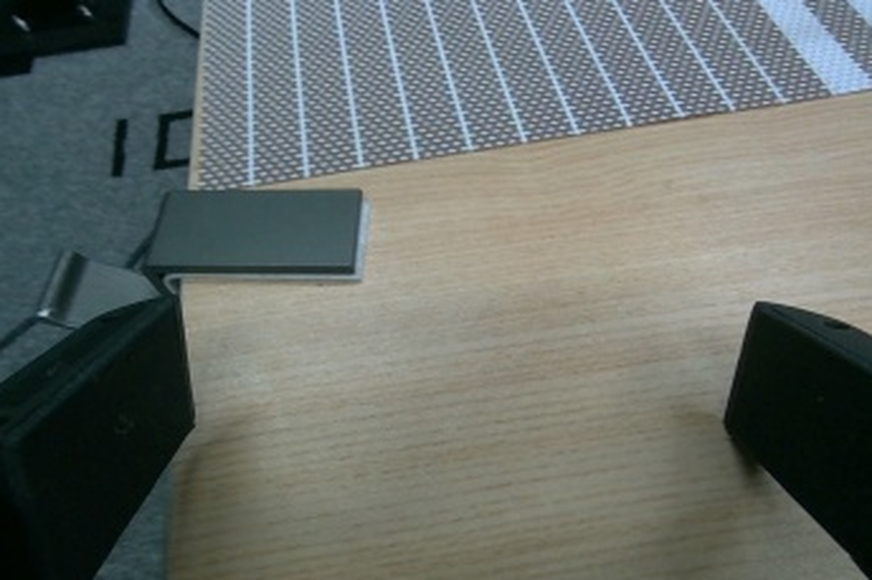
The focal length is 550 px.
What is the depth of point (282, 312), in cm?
11.1
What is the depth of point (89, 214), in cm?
94.8
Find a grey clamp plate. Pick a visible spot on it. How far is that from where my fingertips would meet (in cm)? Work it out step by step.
Where the fingertips would meet: pixel (455, 338), depth ≈ 11.4 cm
Grey clamp plate: pixel (257, 231), depth ≈ 11.6 cm
Forward = object depth − fingertip depth = 11.6 − 11.4 = 0.2 cm
Right of the fingertips ≈ -4.2 cm
Down from the fingertips ≈ -2.2 cm
Distance = √(forward² + right² + down²) = √(0.2² + (-4.2)² + (-2.2)²) = 4.7 cm
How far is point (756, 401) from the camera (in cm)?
8.0
